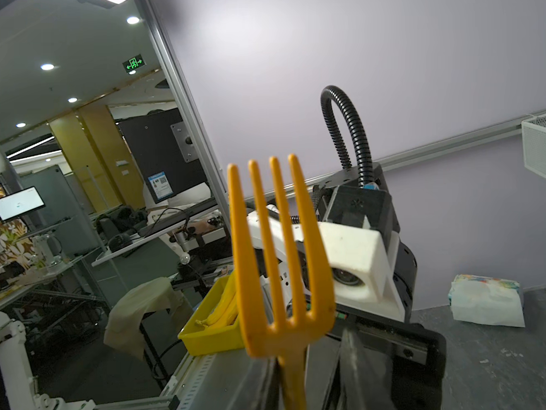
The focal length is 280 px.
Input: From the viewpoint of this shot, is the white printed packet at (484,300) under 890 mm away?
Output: Yes.
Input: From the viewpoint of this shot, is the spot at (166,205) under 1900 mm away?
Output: Yes.
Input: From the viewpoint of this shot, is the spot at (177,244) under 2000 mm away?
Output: Yes.
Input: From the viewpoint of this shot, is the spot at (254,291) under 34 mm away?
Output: No.
